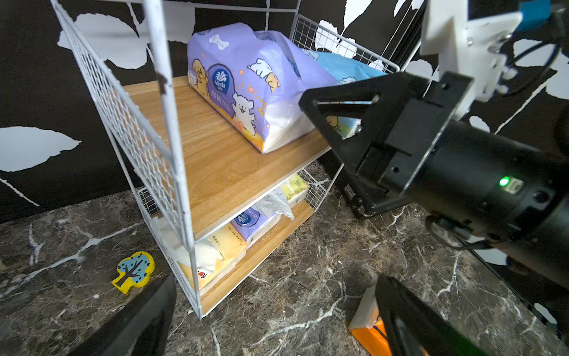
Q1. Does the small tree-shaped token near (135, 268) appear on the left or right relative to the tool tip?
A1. Left

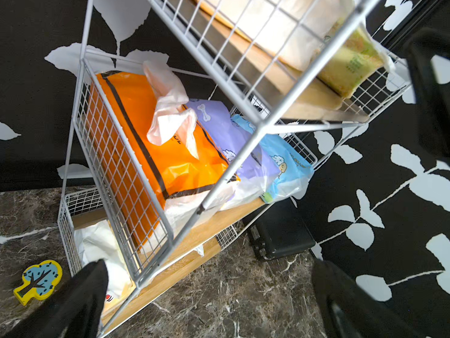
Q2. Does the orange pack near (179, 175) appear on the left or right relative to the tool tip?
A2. Left

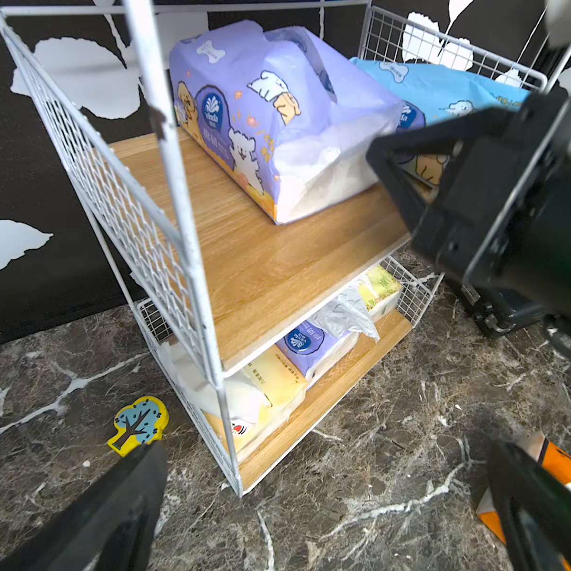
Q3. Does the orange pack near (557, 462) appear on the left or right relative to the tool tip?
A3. Right

